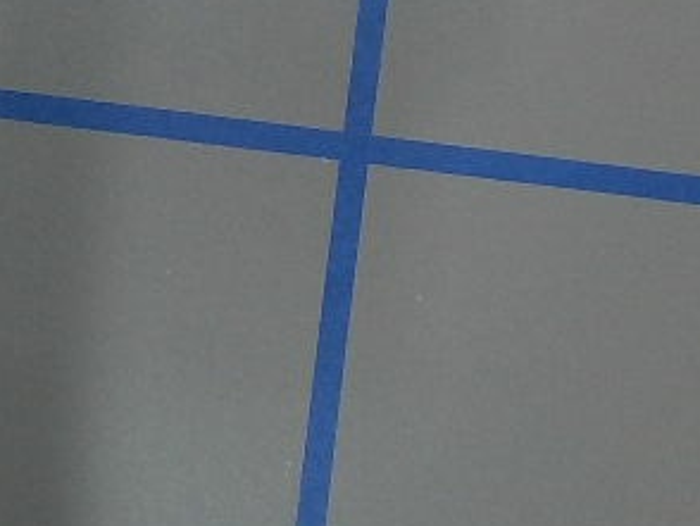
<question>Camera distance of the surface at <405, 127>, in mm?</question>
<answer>Roughly 387 mm.</answer>
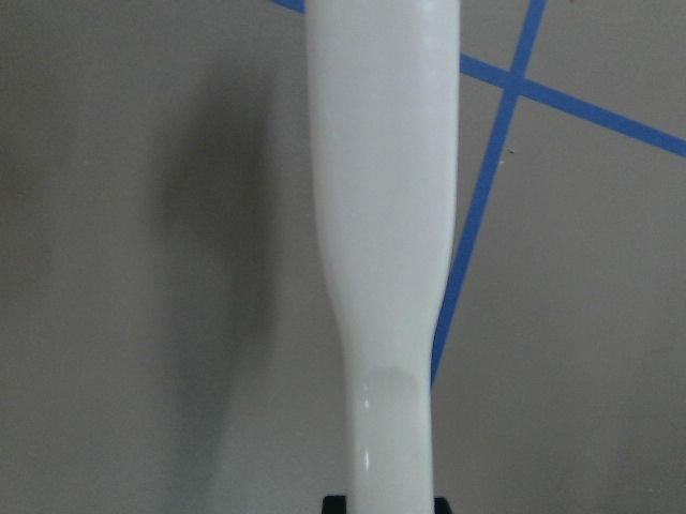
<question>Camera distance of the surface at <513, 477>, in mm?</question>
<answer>Roughly 334 mm.</answer>
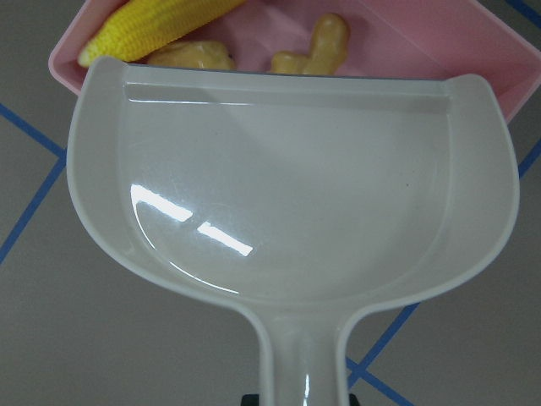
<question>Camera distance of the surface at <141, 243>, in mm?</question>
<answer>Roughly 204 mm.</answer>
